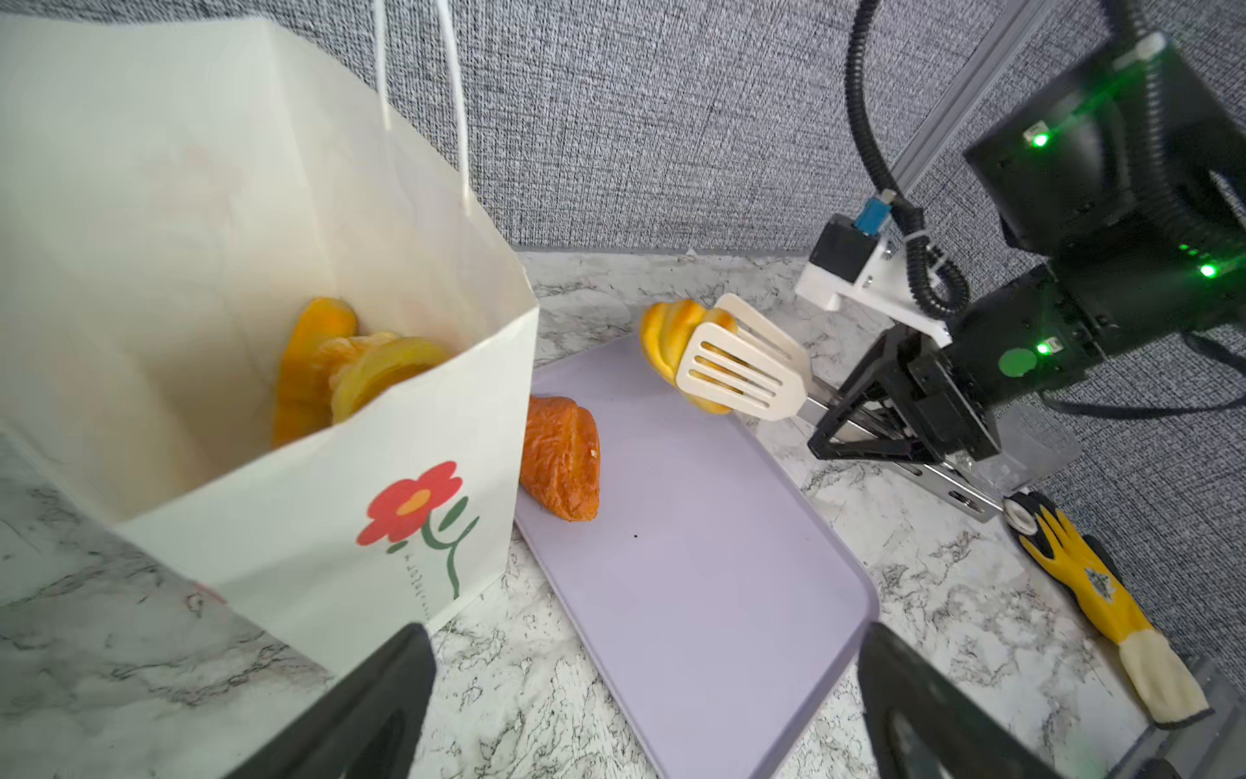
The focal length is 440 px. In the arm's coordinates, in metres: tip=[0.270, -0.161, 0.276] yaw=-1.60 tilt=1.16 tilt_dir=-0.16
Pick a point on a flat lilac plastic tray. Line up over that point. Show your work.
Flat lilac plastic tray: at (708, 573)
Spot straight below the gripper: (518, 736)
Gap right in the picture: about 0.150 m
Gap up in the picture: about 0.113 m
Picture right, in the arm's axes = (cos(yaw), sin(yaw)) = (cos(-1.60), sin(-1.60)) = (-0.029, -1.000)
Picture up, in the arm's axes = (-sin(yaw), cos(yaw)) = (1.000, -0.029)
Move = gap right * picture right + gap up * picture up = 0.150 * (-0.029, -1.000) + 0.113 * (1.000, -0.029) = (0.109, -0.153) m
Target = tip + move = (0.270, -0.161) + (0.109, -0.153) = (0.379, -0.314) m
Distance to move = sqrt(0.109^2 + (-0.153)^2) = 0.188 m
Lined up before moving (within 0.02 m)? 0.188 >= 0.02, so no
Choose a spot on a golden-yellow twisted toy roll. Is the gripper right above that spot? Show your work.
Golden-yellow twisted toy roll: at (667, 330)
Spot straight below the gripper: (518, 736)
Gap right in the picture: about 0.055 m
Gap up in the picture: about 0.214 m
Picture right, in the arm's axes = (cos(yaw), sin(yaw)) = (cos(-1.60), sin(-1.60)) = (-0.029, -1.000)
Picture up, in the arm's axes = (-sin(yaw), cos(yaw)) = (1.000, -0.029)
Move = gap right * picture right + gap up * picture up = 0.055 * (-0.029, -1.000) + 0.214 * (1.000, -0.029) = (0.212, -0.061) m
Target = tip + move = (0.270, -0.161) + (0.212, -0.061) = (0.482, -0.222) m
Distance to move = sqrt(0.212^2 + (-0.061)^2) = 0.221 m
Lined up (within 0.02 m)? 0.221 >= 0.02, so no
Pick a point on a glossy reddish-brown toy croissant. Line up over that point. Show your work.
Glossy reddish-brown toy croissant: at (563, 458)
Spot straight below the gripper: (518, 736)
Gap right in the picture: about 0.005 m
Gap up in the picture: about 0.179 m
Picture right, in the arm's axes = (cos(yaw), sin(yaw)) = (cos(-1.60), sin(-1.60)) = (-0.029, -1.000)
Picture up, in the arm's axes = (-sin(yaw), cos(yaw)) = (1.000, -0.029)
Move = gap right * picture right + gap up * picture up = 0.005 * (-0.029, -1.000) + 0.179 * (1.000, -0.029) = (0.179, -0.010) m
Target = tip + move = (0.270, -0.161) + (0.179, -0.010) = (0.449, -0.171) m
Distance to move = sqrt(0.179^2 + (-0.010)^2) = 0.179 m
Lined up before moving (within 0.02 m)? 0.179 >= 0.02, so no
